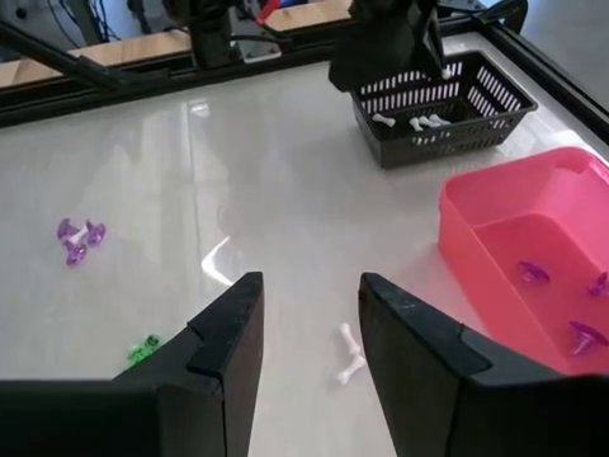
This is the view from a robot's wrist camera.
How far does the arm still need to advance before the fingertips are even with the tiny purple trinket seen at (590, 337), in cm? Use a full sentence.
The approach-axis offset between the TCP and the tiny purple trinket seen at (590, 337) is 14.5cm.
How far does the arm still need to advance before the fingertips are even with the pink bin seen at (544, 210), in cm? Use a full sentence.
The approach-axis offset between the TCP and the pink bin seen at (544, 210) is 24.1cm.
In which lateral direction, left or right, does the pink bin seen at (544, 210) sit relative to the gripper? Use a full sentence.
In the photo, the pink bin seen at (544, 210) is found to the right of the gripper.
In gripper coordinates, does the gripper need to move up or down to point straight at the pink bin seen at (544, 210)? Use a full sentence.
In gripper coordinates, the vertical direction toward the pink bin seen at (544, 210) is down.
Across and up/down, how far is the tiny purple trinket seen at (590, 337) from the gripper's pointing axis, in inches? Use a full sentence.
To center the tiny purple trinket seen at (590, 337) on the tool axis, the gripper moves 8.1in to the right and 4.7in down.
